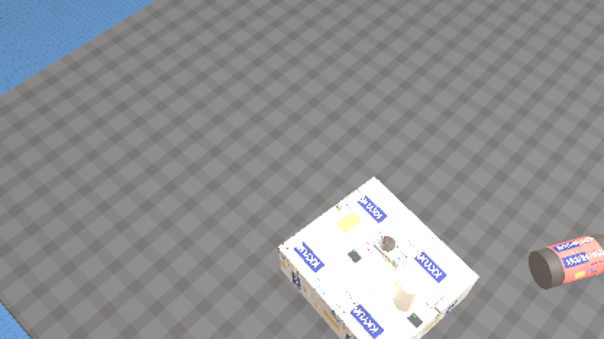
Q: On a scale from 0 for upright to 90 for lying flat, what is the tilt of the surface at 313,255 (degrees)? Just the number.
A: 90
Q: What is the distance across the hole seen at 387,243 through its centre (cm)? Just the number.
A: 1.8
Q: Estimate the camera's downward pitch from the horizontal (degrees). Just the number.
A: 56
